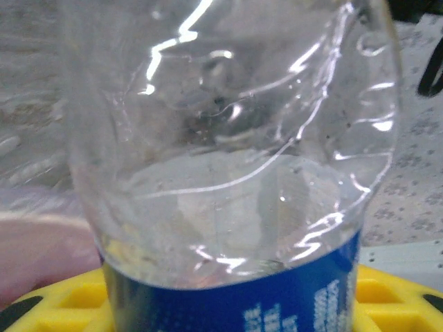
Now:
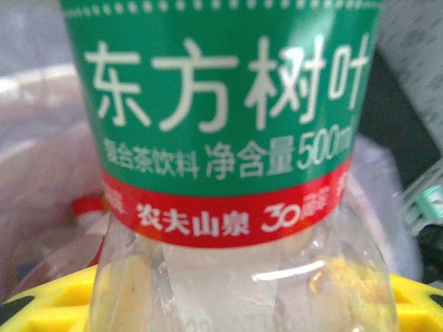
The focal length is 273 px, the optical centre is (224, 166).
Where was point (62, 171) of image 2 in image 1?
out of view
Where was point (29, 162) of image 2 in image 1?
out of view
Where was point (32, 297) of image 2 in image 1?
on the gripper
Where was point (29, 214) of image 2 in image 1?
out of view
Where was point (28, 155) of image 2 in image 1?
out of view
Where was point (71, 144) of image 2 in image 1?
out of view
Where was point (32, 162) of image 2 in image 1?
out of view
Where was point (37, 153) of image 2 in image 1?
out of view
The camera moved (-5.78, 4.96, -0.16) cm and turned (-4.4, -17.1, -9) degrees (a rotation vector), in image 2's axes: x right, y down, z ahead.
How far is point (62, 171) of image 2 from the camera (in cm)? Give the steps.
In image 1: out of view, so can't triangulate
Estimated depth: about 19.3 cm
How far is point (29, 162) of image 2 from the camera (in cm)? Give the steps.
In image 1: out of view, so can't triangulate
Estimated depth: about 15.7 cm
